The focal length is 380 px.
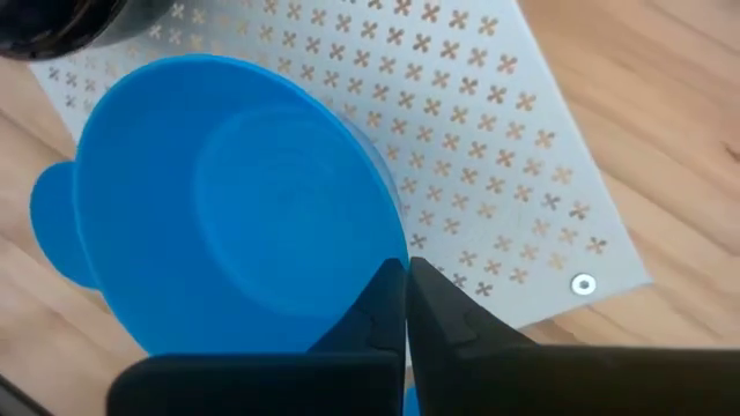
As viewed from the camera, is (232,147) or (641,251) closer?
(232,147)

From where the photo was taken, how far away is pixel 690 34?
0.23 m

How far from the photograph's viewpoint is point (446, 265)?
0.17m

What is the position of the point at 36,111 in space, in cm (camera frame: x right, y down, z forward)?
(-33.2, -10.0, 37.2)

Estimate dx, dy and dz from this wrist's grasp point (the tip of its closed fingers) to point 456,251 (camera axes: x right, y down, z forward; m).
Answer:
(0.029, -0.001, 0.055)

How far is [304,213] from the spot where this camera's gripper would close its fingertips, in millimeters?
66

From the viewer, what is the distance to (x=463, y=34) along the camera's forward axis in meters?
0.14

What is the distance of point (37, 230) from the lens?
1.133 ft

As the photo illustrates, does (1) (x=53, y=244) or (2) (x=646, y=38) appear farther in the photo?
(1) (x=53, y=244)

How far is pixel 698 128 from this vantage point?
243 mm

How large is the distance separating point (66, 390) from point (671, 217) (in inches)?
25.90

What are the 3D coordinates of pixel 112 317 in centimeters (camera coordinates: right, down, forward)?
(-28.3, 11.9, 41.2)

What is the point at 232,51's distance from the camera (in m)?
0.17

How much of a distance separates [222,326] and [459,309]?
11.9 cm

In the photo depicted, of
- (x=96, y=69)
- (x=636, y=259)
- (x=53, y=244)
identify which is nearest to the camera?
(x=636, y=259)

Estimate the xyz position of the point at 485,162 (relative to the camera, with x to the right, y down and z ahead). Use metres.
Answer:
(0.049, -0.020, 0.152)

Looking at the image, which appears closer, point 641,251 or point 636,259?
point 636,259

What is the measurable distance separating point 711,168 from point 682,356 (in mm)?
294

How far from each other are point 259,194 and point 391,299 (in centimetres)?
10.3

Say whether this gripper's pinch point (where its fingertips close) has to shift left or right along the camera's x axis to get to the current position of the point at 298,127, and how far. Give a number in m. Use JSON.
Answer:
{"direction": "left", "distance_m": 0.038}

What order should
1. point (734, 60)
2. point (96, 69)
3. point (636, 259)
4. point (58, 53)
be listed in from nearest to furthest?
point (58, 53) → point (636, 259) → point (96, 69) → point (734, 60)

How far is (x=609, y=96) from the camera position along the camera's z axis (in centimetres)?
25.0

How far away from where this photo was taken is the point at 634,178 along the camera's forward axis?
0.847 feet

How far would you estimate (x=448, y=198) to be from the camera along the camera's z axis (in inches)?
6.28

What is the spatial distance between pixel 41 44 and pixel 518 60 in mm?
161

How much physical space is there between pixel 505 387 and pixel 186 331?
0.14 m

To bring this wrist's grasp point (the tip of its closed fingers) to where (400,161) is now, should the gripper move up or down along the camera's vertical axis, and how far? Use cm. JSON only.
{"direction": "up", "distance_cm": 4.0}
